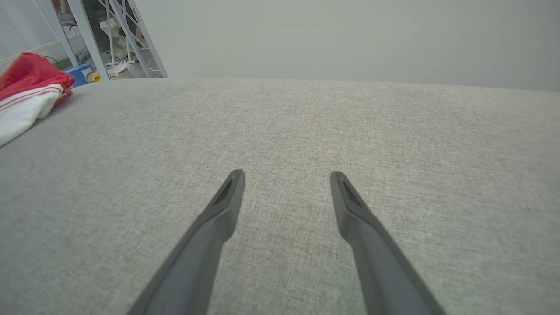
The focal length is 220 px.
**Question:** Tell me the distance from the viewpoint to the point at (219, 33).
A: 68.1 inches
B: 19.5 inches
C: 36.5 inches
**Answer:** B

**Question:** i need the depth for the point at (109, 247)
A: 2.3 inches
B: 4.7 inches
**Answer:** B

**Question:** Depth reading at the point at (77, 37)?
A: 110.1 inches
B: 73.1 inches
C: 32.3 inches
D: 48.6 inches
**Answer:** B

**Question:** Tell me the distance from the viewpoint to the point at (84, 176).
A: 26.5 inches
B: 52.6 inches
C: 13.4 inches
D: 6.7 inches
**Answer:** D

